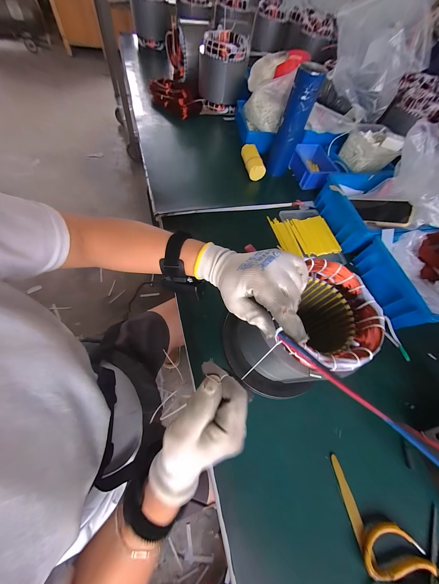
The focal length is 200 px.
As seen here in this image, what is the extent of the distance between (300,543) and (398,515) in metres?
0.15

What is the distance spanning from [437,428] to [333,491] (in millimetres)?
207

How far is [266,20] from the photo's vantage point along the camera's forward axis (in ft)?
3.52

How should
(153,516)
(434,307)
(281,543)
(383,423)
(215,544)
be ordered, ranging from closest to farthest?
(153,516) → (281,543) → (383,423) → (434,307) → (215,544)

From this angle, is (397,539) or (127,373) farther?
(127,373)

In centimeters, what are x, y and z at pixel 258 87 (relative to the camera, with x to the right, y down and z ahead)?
(11.5, -61.3, 64.2)

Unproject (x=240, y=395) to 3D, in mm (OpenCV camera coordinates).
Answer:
(18, 95, 182)

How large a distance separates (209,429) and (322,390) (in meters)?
0.31

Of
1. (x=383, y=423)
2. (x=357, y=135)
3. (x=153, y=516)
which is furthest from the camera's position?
(x=357, y=135)

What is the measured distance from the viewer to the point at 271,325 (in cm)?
22.1

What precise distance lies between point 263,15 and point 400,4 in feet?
2.77

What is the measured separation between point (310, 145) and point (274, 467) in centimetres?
82.7

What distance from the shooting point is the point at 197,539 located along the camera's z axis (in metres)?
0.78

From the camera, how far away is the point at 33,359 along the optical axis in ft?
0.62

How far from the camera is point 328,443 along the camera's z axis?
0.34 metres

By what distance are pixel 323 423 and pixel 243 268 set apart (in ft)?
1.10

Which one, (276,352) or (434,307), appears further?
(434,307)

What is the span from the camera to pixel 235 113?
77.9 centimetres

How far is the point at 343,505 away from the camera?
295 millimetres

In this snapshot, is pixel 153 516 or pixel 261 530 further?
pixel 261 530

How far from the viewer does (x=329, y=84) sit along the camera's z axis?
636 mm

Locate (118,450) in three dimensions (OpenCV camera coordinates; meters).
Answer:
(-0.169, 0.265, 0.323)

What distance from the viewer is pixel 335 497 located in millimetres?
302
